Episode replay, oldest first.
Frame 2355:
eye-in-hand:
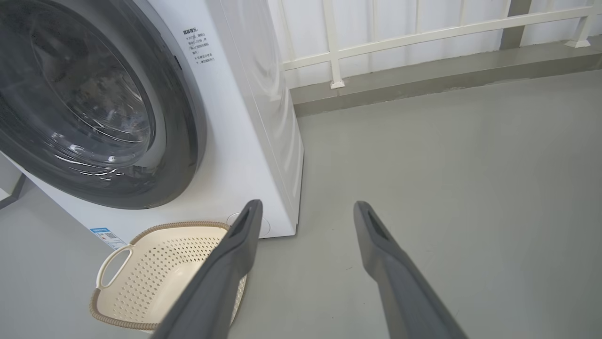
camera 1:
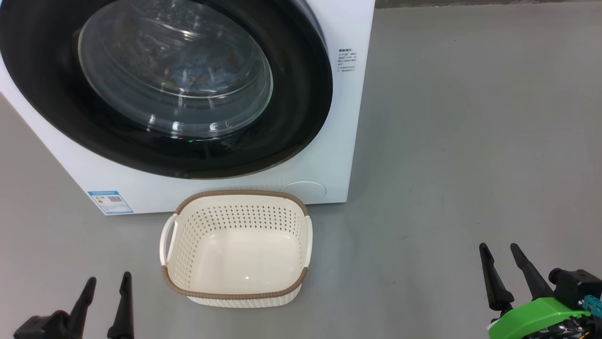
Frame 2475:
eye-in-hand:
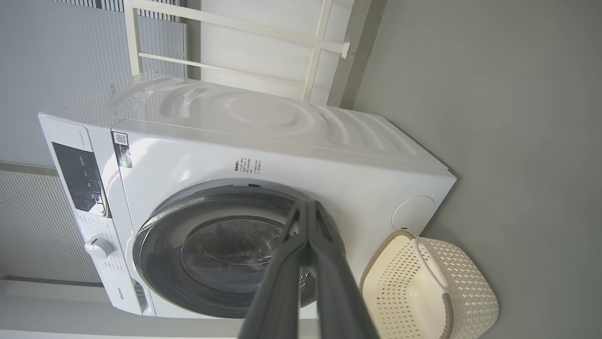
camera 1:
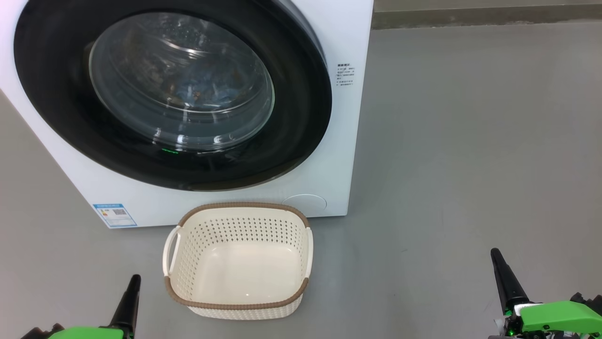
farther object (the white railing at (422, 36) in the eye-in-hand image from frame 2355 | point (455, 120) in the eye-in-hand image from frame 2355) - The white railing at (422, 36) in the eye-in-hand image from frame 2355.
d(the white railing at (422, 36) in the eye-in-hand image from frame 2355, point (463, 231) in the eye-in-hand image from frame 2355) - 881 millimeters.
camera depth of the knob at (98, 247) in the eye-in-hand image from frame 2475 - 473 millimeters.
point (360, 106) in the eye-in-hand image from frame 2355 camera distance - 1081 millimeters.
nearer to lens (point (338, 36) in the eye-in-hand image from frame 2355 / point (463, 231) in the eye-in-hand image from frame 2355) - Point (463, 231) in the eye-in-hand image from frame 2355.
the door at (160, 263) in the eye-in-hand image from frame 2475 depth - 487 millimeters.
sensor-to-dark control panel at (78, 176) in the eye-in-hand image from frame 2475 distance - 402 millimeters.
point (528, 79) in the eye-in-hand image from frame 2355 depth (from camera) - 913 millimeters.
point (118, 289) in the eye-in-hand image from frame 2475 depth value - 580 millimeters.
